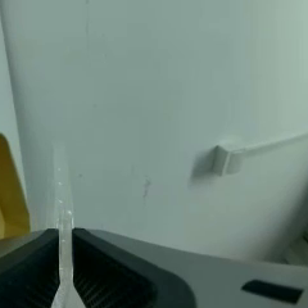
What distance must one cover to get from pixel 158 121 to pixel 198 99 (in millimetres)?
121

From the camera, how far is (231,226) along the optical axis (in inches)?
33.90

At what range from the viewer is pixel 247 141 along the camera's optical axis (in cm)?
66.7

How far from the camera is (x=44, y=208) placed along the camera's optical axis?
447 mm

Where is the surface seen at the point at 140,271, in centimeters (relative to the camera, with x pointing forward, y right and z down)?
(7.0, -0.2, 4.4)

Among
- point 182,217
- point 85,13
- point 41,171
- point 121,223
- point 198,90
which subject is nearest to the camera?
point 85,13

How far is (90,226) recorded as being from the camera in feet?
1.780

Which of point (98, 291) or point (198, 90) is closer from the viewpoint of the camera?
point (98, 291)

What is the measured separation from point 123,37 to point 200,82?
225 millimetres

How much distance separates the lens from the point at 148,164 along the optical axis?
0.535 meters

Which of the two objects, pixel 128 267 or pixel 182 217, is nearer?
pixel 128 267

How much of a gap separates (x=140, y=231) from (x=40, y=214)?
0.327 m

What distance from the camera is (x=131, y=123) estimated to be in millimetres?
463

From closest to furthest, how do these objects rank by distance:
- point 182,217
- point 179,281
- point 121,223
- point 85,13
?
point 179,281
point 85,13
point 121,223
point 182,217

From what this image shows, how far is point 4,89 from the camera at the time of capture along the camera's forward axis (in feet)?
0.855

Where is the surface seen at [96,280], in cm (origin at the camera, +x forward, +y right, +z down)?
(8.3, -2.2, 6.1)

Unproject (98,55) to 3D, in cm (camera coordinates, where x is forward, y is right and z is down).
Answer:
(36.5, -10.3, -20.5)

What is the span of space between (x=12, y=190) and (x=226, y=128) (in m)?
0.573

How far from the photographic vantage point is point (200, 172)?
2.069 feet

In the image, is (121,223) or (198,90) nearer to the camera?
(198,90)

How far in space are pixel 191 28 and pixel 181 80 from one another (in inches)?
4.88

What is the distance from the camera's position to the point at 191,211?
2.280ft

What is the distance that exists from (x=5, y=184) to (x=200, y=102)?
0.483 metres
